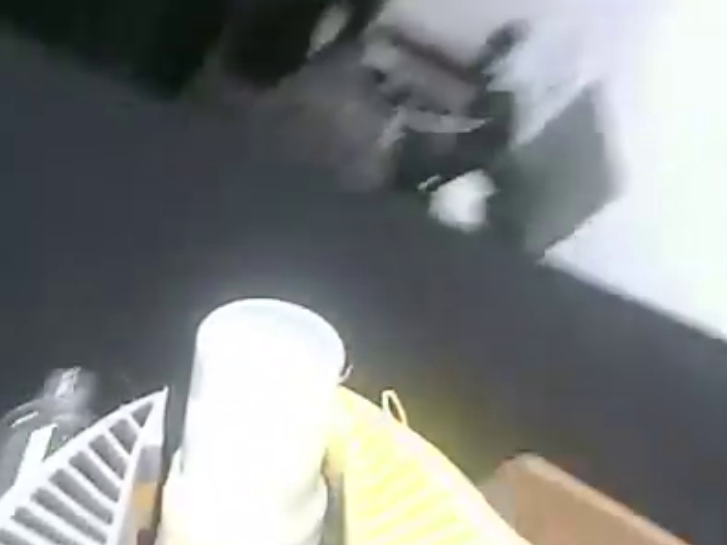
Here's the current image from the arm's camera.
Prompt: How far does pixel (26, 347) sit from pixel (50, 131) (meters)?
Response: Around 0.145m.

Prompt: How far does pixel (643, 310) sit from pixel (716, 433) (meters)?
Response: Around 0.092m.

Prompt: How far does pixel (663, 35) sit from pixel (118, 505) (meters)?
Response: Around 1.286m.

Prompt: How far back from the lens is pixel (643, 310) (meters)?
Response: Looks like 0.593m.

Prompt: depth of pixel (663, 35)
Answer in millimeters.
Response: Close to 1245mm.

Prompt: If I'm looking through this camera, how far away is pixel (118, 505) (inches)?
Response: I'd estimate 3.8in.

